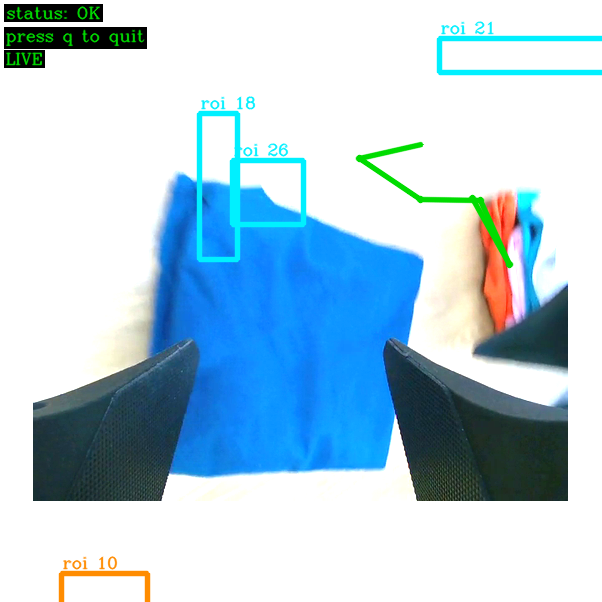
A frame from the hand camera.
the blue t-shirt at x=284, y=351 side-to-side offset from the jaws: left by 8 mm
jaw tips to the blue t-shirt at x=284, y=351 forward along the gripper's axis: 58 mm
